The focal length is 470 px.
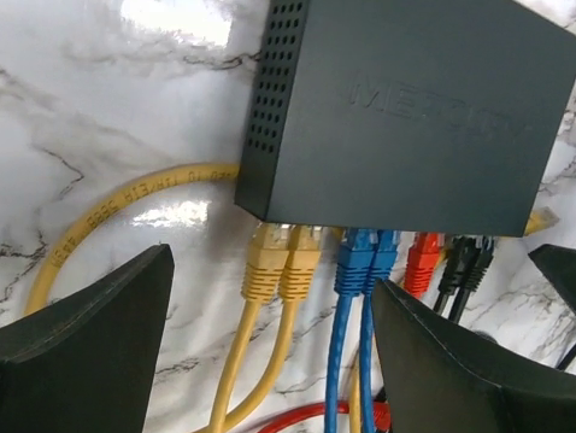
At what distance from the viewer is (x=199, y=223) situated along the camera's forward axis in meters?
0.180

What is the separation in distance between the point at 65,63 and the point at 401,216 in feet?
0.434

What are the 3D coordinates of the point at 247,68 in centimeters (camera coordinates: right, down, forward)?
(-1.4, -5.3, 16.9)

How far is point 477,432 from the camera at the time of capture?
2.62 inches

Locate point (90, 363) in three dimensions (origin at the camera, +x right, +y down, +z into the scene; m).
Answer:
(-0.040, 0.030, 0.094)

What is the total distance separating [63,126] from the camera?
145mm

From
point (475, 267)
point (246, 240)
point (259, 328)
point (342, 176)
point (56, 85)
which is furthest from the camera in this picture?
point (475, 267)

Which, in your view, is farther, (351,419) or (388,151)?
(351,419)

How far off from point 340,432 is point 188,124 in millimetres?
204

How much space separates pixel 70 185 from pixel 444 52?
0.462ft

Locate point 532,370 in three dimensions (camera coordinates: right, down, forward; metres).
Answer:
(0.040, 0.025, 0.075)

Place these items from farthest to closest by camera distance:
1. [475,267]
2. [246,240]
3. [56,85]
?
1. [475,267]
2. [246,240]
3. [56,85]

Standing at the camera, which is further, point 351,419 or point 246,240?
point 351,419

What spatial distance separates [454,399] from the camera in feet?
0.249

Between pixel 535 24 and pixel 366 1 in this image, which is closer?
pixel 366 1

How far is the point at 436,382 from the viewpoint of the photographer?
8.5 cm

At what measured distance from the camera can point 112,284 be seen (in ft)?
0.404

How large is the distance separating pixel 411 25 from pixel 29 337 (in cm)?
15.0

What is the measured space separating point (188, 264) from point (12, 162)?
2.79 inches

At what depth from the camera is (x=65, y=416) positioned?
0.272 ft

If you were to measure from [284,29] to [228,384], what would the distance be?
12.9 centimetres

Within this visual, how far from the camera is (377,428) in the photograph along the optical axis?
28.2 cm

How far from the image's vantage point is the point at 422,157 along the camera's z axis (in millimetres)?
189
